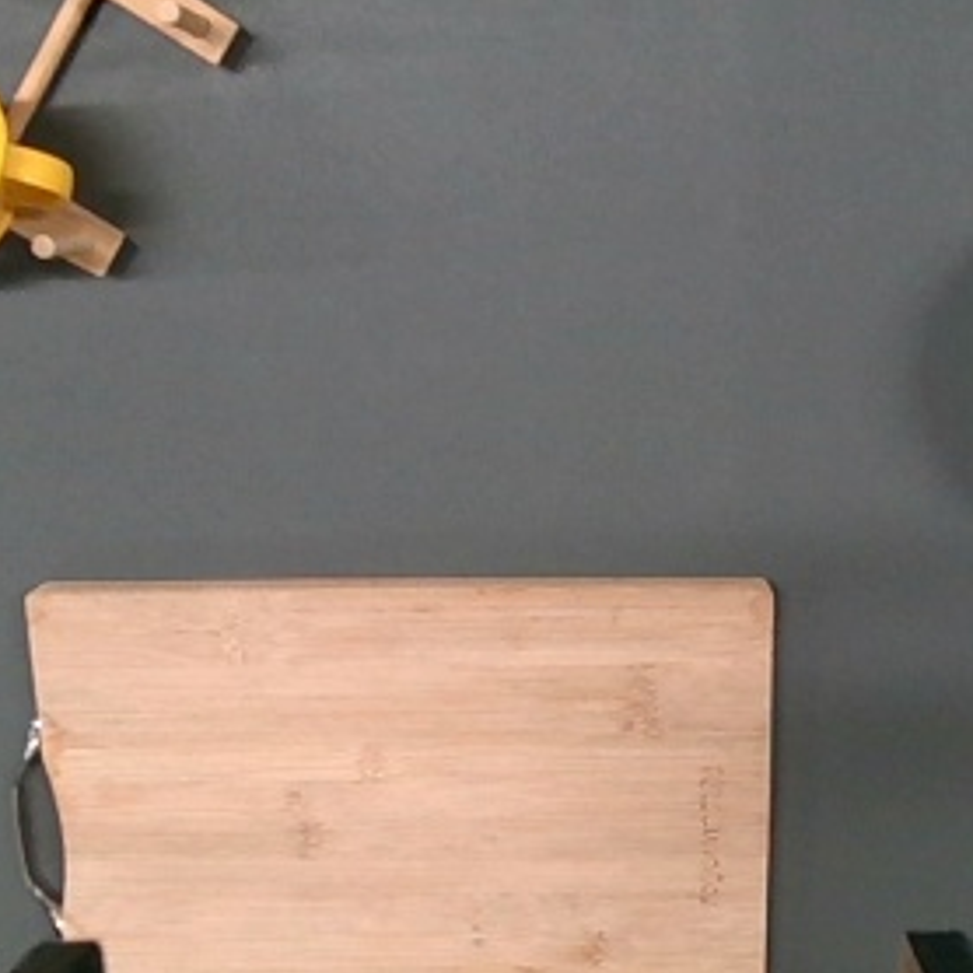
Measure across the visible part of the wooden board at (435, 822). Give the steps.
Physical span ≈ 32.4 cm
Endpoints: (64, 822), (768, 822)
Apparent span = 768 − 64 = 704 px
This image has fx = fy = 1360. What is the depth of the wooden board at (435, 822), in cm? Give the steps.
Depth = focal length × physical span / apparent span = 1360 × 32.4 / 704 = 62.6 cm
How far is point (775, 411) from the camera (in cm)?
59.2
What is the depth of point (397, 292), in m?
0.581
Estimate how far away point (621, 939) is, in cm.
63.4
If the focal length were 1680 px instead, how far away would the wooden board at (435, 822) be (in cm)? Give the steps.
Depth = focal length × physical span / apparent span = 1680 × 32.4 / 704 = 77.3 cm
